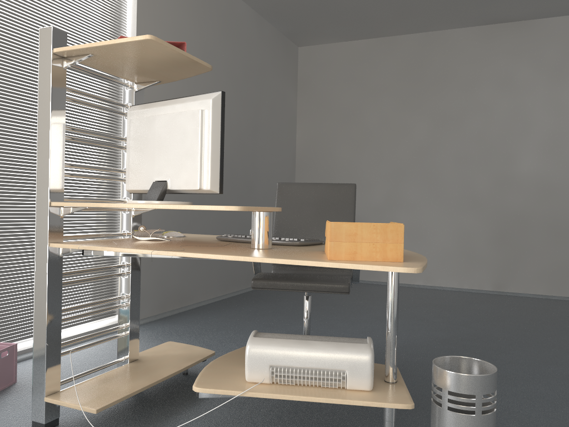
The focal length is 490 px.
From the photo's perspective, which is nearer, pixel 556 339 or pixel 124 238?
pixel 124 238

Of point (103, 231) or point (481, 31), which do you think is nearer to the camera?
point (103, 231)

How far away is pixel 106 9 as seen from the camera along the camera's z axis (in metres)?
3.40

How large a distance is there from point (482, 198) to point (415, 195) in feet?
2.40

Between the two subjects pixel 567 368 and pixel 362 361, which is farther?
pixel 567 368

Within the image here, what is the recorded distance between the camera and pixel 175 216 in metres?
4.06

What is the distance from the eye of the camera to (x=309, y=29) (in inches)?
227

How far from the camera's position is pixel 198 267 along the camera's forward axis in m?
4.40

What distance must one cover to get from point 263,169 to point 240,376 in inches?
155

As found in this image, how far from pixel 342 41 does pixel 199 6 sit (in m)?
2.40

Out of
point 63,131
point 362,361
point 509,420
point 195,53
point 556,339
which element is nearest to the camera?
point 362,361

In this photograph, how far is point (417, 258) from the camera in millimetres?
1608

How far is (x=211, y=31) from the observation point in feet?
14.8

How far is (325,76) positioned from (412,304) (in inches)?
123

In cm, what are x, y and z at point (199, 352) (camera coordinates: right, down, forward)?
(-44, 71, 252)

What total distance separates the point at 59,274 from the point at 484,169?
480 cm

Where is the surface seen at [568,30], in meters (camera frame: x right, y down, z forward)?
(2.99, -1.92, 5.19)

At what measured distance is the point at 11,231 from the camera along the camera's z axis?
2777mm

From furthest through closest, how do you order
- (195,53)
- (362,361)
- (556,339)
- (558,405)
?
(195,53) → (556,339) → (558,405) → (362,361)

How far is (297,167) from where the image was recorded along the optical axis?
21.0ft

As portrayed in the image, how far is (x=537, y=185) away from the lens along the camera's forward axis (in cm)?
531

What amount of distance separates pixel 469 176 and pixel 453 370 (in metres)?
4.20

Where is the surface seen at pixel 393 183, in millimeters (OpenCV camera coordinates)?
(1305, -364, 5921)
